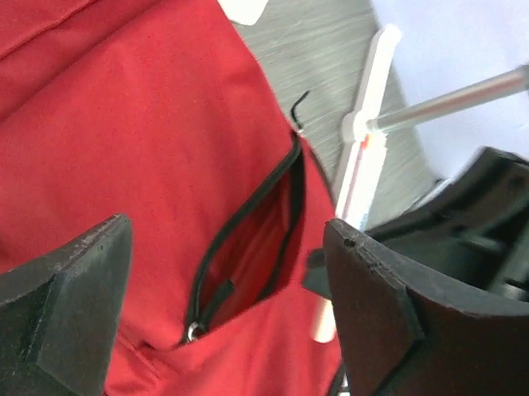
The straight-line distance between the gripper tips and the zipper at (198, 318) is 13.0 cm.
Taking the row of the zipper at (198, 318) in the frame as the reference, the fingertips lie above it.
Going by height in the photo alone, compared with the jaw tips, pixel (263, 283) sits lower.
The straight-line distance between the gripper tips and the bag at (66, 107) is 12.9 cm.
